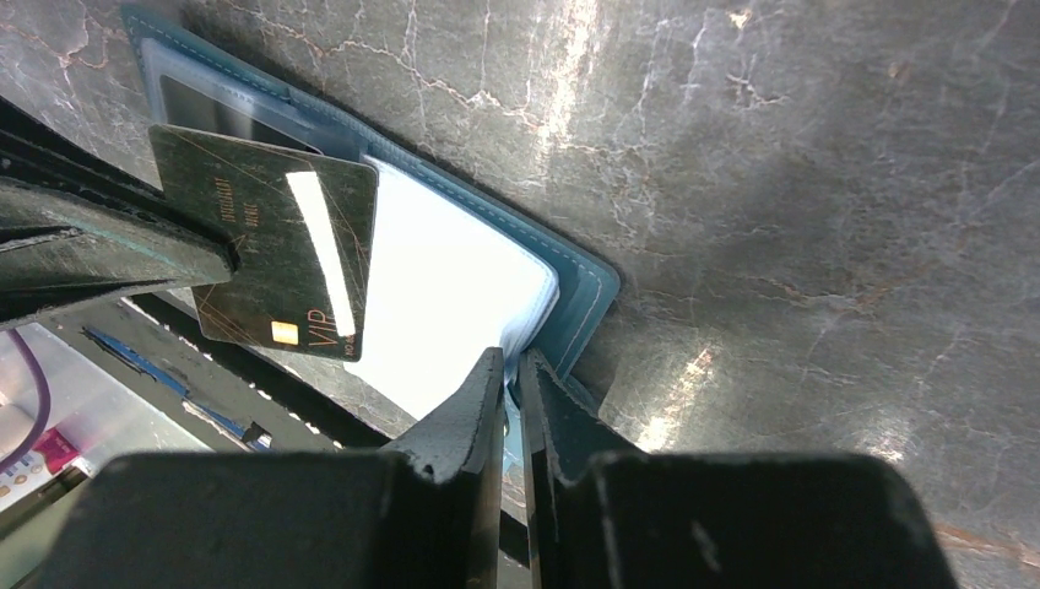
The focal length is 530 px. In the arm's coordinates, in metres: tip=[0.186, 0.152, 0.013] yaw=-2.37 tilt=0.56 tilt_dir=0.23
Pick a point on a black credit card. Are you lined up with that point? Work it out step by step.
Black credit card: at (287, 199)
Where the gripper would land: (525, 342)
Error right in the picture ≈ -0.069 m
Error up in the picture ≈ 0.037 m
Picture right, in the arm's axes = (cos(yaw), sin(yaw)) = (cos(-2.37), sin(-2.37)) = (-0.717, -0.697)
Picture up, in the arm's axes = (-sin(yaw), cos(yaw)) = (0.697, -0.717)
Move = error right × picture right + error up × picture up = -0.069 × (-0.717, -0.697) + 0.037 × (0.697, -0.717) = (0.075, 0.022) m
Target = tip + move = (0.186, 0.152) + (0.075, 0.022) = (0.261, 0.174) m
Length of the move = √(0.075² + 0.022²) = 0.078 m
Lined up (within 0.02 m)? 0.078 ≥ 0.02, so no
